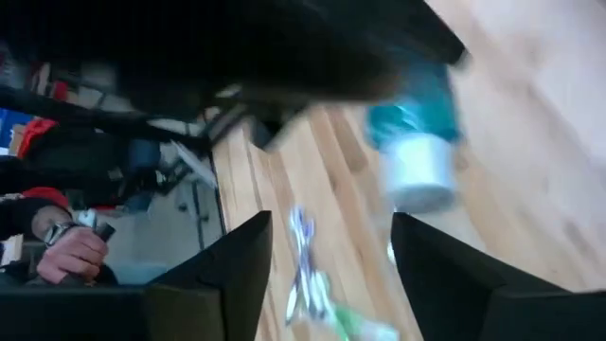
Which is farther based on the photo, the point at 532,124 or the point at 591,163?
the point at 532,124

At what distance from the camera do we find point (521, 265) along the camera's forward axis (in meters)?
0.332

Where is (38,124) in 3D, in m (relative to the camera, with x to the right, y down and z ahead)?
(-1.593, -0.280, 1.832)

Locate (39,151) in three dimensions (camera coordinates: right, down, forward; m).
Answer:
(-1.576, -0.120, 1.819)

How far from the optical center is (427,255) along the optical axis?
0.078 meters

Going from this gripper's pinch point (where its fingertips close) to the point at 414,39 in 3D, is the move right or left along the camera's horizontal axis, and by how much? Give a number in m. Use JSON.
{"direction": "right", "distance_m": 0.033}

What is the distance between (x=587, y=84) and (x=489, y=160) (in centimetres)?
11.8

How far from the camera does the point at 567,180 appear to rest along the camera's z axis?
1.041 feet

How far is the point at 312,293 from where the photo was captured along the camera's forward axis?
496 mm

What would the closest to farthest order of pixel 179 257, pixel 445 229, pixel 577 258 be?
pixel 577 258 < pixel 445 229 < pixel 179 257

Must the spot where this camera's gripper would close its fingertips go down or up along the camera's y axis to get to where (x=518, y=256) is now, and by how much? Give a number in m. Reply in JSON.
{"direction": "down", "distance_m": 0.075}

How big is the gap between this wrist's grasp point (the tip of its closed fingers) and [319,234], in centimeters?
43.2

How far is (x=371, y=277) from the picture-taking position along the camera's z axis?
0.452m

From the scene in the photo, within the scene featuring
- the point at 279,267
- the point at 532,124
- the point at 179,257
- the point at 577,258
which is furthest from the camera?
the point at 179,257

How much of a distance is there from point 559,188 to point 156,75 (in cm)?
38.9

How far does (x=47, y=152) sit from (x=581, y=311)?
2.404m

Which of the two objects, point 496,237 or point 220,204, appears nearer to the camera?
point 496,237

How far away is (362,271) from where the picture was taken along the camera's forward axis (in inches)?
18.27

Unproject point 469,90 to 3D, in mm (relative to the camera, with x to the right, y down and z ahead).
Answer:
(218, -106, 400)

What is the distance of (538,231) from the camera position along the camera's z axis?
328 mm

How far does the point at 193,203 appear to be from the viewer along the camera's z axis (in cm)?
244.0

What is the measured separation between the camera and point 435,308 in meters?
0.077

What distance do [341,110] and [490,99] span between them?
23.4cm

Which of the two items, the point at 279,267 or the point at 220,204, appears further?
the point at 220,204

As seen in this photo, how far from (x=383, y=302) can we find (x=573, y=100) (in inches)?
13.02

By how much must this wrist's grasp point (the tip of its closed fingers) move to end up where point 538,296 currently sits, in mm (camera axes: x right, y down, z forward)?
(25, 1, -63)

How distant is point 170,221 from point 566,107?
2.774m
